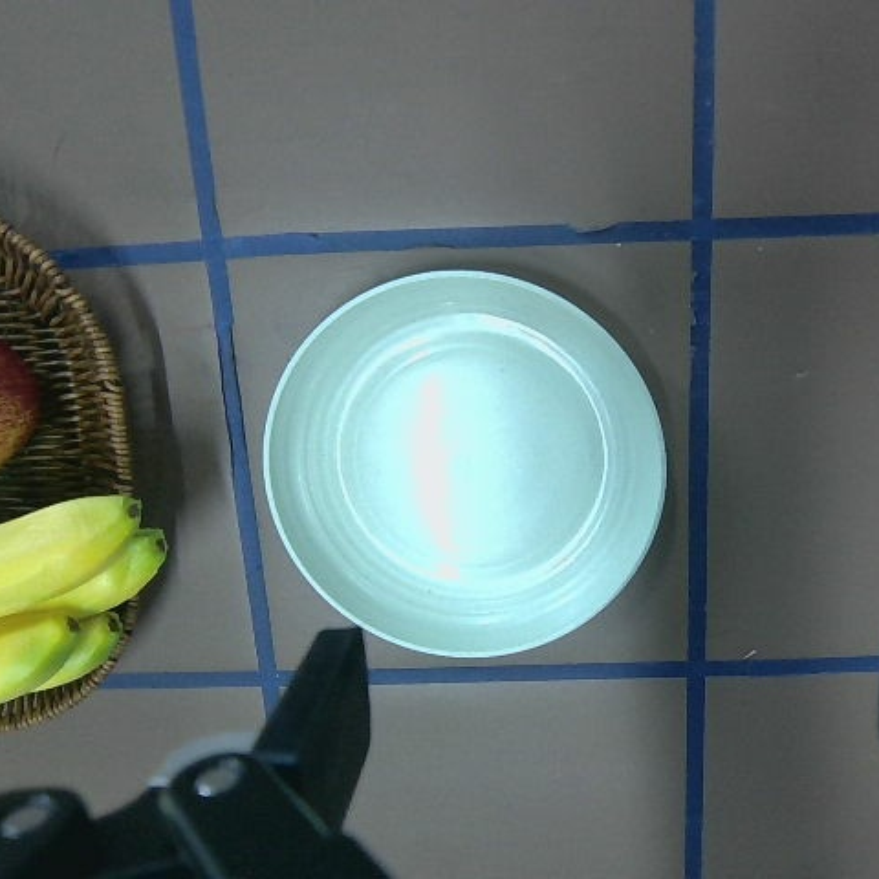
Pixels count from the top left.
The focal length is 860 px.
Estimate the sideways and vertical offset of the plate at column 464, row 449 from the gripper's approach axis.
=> Left: 6.8 centimeters, down: 2.5 centimeters
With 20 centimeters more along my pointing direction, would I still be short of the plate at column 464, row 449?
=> Yes
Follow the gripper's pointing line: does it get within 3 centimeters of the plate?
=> No
